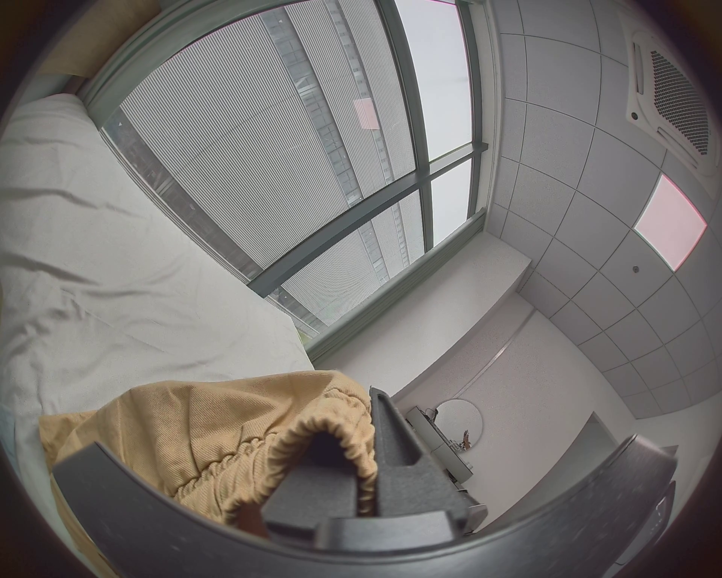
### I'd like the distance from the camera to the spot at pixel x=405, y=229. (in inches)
The distance between the lens and the spot at pixel x=405, y=229 is 70.4 inches.

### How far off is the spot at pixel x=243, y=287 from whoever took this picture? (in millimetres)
The spot at pixel x=243, y=287 has a depth from the camera of 1094 millimetres.

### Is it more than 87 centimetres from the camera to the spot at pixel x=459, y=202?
Yep

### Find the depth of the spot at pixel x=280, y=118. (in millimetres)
The spot at pixel x=280, y=118 has a depth from the camera of 792 millimetres.

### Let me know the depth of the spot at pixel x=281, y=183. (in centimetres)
The spot at pixel x=281, y=183 has a depth from the camera of 103.8 centimetres.

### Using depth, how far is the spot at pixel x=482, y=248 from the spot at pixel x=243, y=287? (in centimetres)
Between the spot at pixel x=482, y=248 and the spot at pixel x=243, y=287, the distance is 262.4 centimetres.

